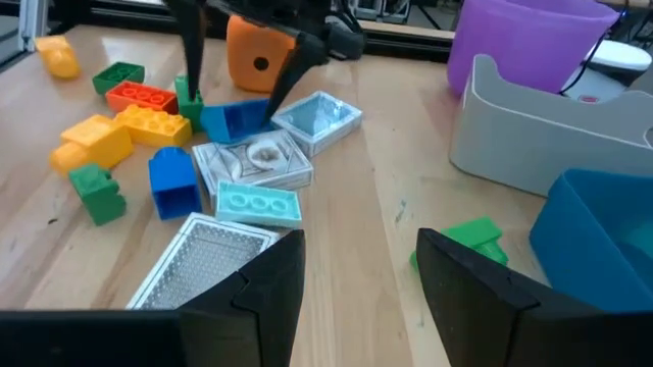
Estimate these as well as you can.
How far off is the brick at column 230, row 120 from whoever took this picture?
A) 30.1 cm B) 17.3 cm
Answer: A) 30.1 cm
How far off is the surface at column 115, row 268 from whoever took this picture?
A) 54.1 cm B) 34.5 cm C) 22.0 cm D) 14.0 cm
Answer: C) 22.0 cm
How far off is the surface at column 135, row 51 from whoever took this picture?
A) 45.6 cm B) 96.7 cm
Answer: A) 45.6 cm
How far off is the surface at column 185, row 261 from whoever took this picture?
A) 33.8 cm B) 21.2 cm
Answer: B) 21.2 cm
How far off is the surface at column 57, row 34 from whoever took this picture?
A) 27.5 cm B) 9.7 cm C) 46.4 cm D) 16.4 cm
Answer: C) 46.4 cm
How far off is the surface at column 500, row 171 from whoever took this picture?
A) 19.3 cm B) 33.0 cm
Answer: B) 33.0 cm
